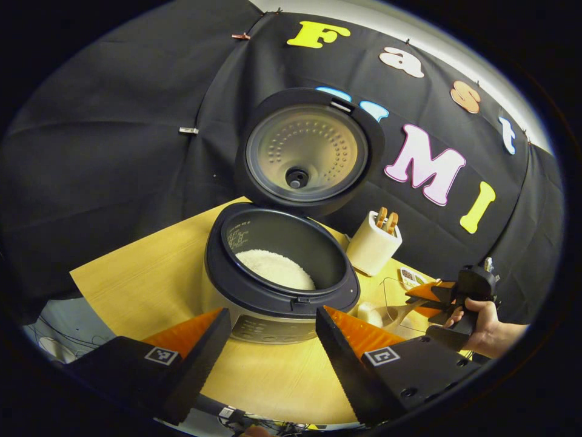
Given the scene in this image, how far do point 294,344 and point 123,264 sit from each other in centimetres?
35.8

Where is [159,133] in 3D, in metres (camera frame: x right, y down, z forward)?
(-0.538, -0.412, 0.601)

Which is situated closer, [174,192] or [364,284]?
[364,284]

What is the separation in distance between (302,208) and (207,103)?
0.834 metres

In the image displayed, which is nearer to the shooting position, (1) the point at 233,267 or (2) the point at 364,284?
(1) the point at 233,267

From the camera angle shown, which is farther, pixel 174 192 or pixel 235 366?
pixel 174 192

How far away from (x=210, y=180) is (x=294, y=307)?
2.867 ft

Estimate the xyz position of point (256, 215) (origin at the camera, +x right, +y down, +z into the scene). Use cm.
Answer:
(-6.1, -0.7, 33.5)

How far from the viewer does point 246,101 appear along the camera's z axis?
745 mm

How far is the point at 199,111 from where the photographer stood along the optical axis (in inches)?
29.21

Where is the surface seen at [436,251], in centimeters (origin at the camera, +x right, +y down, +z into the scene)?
(73.9, 18.0, 76.2)

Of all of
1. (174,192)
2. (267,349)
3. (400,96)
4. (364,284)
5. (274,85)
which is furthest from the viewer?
(174,192)

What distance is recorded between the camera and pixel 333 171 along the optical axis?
12.92 inches

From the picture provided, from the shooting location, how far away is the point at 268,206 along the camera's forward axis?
1.174 feet

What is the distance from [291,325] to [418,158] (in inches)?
33.51

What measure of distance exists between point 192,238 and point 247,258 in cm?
17.7

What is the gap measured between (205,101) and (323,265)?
3.181 ft

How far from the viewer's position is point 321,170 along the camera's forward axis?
12.90 inches

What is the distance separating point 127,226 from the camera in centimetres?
63.2

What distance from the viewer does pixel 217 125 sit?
798 mm

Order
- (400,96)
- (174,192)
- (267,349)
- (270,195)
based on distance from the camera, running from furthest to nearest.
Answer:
(174,192)
(400,96)
(270,195)
(267,349)

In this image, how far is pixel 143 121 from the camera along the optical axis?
489 mm

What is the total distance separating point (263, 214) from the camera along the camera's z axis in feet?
1.119
